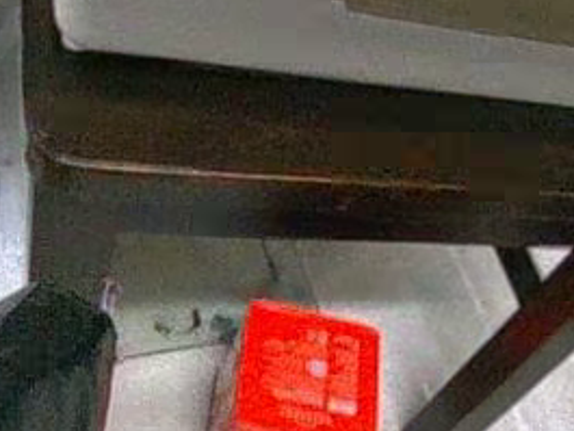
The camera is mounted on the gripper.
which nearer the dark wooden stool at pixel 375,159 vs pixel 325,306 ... dark wooden stool at pixel 375,159
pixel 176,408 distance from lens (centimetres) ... 77.2
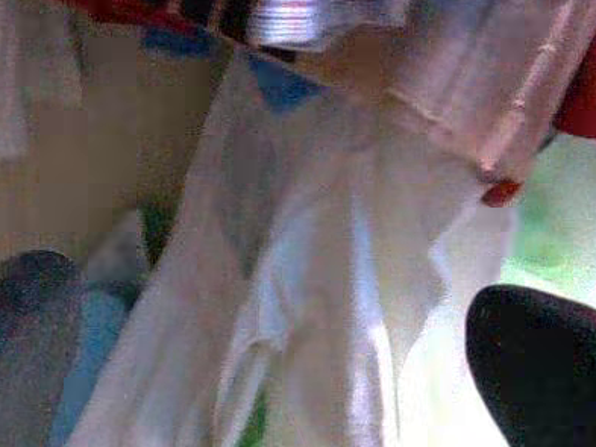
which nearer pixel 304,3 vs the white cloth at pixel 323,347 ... pixel 304,3
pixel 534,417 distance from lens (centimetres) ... 8.7
